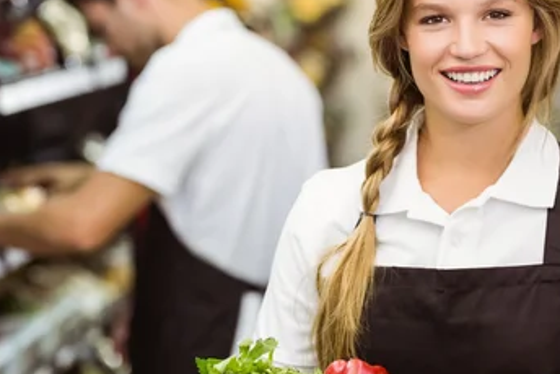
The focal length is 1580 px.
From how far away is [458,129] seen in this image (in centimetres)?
232

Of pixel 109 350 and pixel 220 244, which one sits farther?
pixel 109 350

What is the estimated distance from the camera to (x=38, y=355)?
4722mm

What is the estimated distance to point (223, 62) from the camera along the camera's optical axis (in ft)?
13.0

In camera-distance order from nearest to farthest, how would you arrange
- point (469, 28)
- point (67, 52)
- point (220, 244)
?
point (469, 28), point (220, 244), point (67, 52)

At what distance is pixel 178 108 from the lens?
387 cm

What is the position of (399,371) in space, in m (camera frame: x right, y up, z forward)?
(0.17, -0.27, 2.29)

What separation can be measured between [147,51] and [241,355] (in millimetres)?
2419

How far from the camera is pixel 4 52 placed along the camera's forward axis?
490cm

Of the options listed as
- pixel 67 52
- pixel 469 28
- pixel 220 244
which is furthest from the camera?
pixel 67 52

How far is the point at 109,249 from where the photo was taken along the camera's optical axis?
6088 mm

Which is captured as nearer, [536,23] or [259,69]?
[536,23]

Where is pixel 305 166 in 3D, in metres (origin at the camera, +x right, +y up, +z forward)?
(0.06, 0.05, 3.99)

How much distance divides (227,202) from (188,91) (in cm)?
29

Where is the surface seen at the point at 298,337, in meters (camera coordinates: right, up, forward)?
(0.03, -0.22, 2.35)

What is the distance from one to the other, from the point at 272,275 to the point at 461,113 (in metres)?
0.40

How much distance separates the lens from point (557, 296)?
2219 mm

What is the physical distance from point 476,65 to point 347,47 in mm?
9544

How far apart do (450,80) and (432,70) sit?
29mm

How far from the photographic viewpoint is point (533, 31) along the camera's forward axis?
225 centimetres

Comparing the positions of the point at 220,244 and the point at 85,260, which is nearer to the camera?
the point at 220,244

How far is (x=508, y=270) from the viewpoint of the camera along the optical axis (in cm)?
223

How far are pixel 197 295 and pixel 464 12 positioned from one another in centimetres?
195
